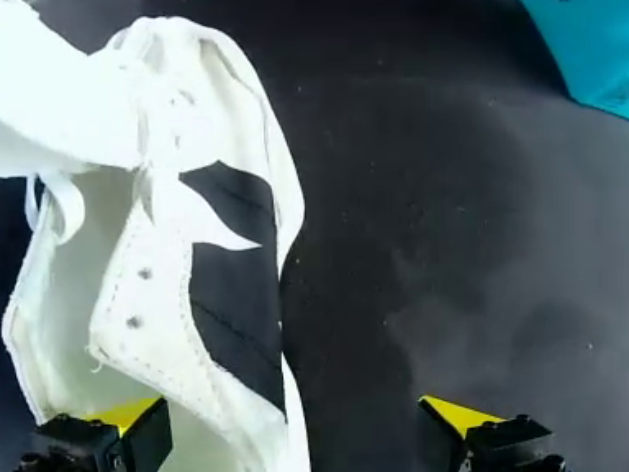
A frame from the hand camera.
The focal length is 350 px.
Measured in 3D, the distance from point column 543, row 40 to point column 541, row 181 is 16.4 centimeters.
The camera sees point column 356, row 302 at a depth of 18.1 centimeters.
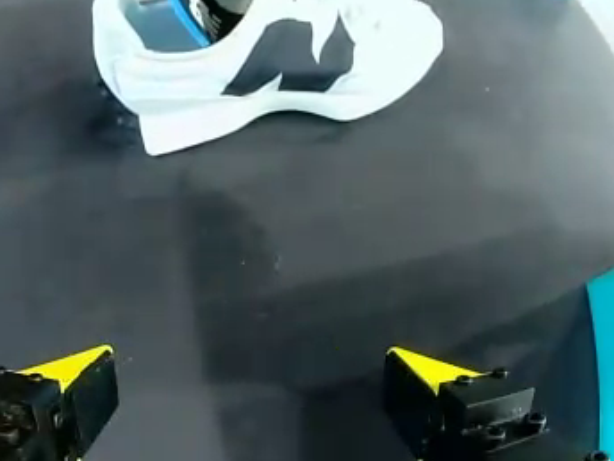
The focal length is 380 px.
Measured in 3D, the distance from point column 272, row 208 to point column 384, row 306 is 10.9 centimeters.
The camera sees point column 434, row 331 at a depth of 26.5 centimeters.
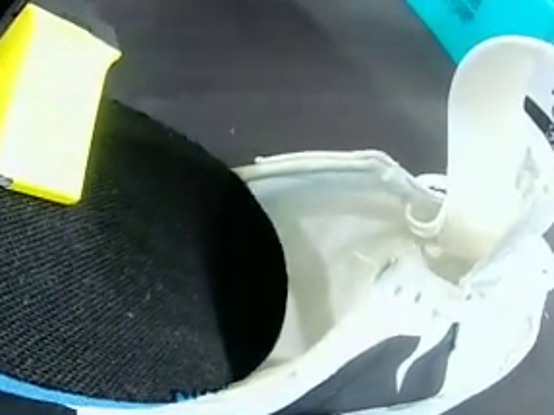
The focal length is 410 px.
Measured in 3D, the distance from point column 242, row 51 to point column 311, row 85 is 6.3 centimeters.
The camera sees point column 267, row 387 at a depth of 10.5 centimeters.
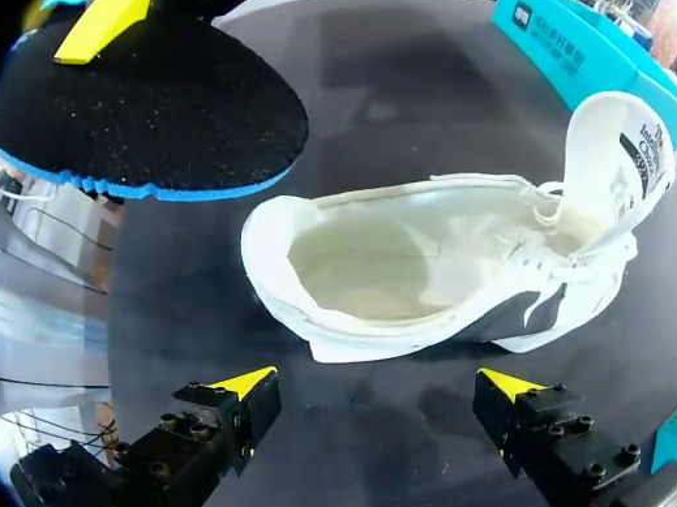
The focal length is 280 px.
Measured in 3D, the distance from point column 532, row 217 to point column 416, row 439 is 17.4 centimeters.
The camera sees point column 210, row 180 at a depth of 6.8 centimeters.
